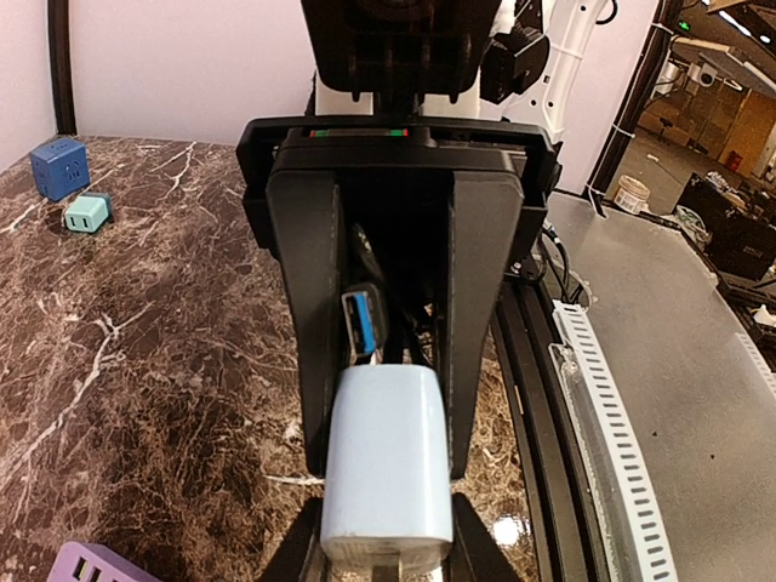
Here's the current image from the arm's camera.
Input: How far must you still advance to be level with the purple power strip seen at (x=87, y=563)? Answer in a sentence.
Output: For the fingertips to be even with the purple power strip seen at (x=87, y=563), the arm must advance 10mm.
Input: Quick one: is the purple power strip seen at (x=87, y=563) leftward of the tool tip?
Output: yes
